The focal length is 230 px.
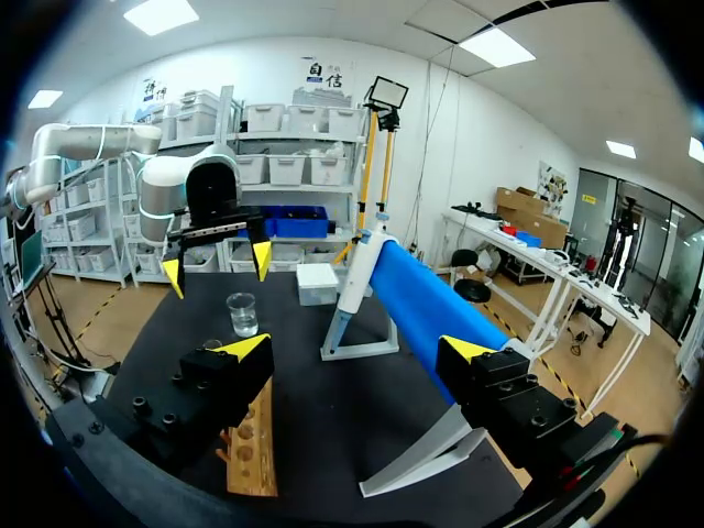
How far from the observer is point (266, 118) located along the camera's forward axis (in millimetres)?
1442

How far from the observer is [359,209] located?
1.820 metres

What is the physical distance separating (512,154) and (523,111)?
0.868 meters

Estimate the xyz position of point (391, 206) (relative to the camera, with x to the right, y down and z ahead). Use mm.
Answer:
(382, -558, 2523)

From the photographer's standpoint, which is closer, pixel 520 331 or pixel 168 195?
pixel 168 195

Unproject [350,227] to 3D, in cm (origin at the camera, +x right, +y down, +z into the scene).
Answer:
(-6.0, -28.0, 220.6)

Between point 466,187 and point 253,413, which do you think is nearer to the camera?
point 253,413

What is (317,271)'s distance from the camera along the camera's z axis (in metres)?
0.657

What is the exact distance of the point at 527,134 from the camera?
2.591 meters

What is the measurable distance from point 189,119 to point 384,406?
85.02 inches

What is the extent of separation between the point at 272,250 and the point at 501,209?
9.997ft

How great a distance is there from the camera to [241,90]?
1674 millimetres

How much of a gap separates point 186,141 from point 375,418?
6.873ft

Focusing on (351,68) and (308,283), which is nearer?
(308,283)

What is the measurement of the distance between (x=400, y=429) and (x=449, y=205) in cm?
280.8

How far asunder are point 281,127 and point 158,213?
164.7 cm

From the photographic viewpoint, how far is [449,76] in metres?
2.063

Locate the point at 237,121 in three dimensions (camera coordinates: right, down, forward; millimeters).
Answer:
(-1100, -1240, 1666)

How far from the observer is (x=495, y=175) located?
2717 mm

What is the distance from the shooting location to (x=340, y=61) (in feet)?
5.849

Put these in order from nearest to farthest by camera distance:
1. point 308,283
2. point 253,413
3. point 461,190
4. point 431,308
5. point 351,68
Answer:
point 431,308, point 253,413, point 308,283, point 351,68, point 461,190

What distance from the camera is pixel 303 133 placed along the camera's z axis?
1.552 metres

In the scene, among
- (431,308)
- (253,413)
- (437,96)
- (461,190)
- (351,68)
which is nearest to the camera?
(431,308)
